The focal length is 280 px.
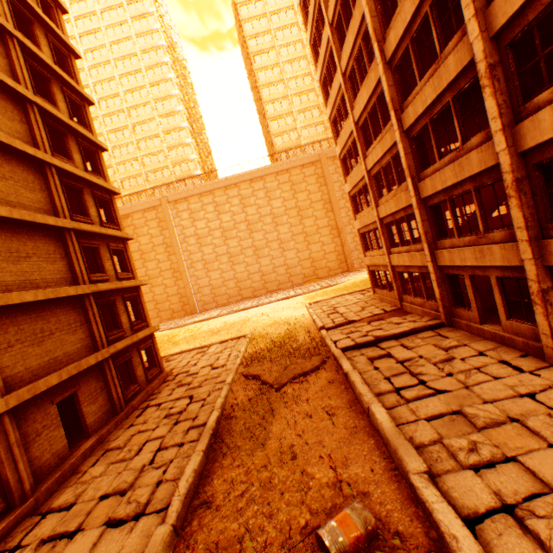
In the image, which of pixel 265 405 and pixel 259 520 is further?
pixel 265 405

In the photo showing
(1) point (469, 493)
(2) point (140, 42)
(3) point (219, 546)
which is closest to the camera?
(1) point (469, 493)

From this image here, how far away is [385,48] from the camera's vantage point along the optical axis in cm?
1168

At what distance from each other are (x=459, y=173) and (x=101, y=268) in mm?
16850

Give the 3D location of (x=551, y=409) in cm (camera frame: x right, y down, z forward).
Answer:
(602, 292, 605)

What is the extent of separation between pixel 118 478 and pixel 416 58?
57.7 ft

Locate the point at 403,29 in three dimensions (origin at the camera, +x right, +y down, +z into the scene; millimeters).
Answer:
(4703, -9166, 10273)

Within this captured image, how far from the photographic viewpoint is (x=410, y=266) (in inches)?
590

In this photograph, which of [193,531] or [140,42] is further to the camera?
[140,42]

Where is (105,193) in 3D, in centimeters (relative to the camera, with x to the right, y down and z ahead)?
(-1057, -511, 1712)

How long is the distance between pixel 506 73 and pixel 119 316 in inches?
711

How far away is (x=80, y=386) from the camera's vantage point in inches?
448

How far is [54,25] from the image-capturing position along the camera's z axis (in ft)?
51.6

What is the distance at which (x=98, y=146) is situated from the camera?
1728 cm

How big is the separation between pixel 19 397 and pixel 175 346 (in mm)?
18466

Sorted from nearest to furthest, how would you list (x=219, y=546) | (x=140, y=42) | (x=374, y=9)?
(x=219, y=546) < (x=374, y=9) < (x=140, y=42)

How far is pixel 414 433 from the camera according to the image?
641cm

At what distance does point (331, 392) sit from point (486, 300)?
364 inches

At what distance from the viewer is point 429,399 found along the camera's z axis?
7.53m

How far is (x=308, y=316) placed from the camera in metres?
22.8

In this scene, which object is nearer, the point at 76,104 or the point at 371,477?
the point at 371,477

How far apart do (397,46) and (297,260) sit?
32117 mm

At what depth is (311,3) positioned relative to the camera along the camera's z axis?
18.9 meters
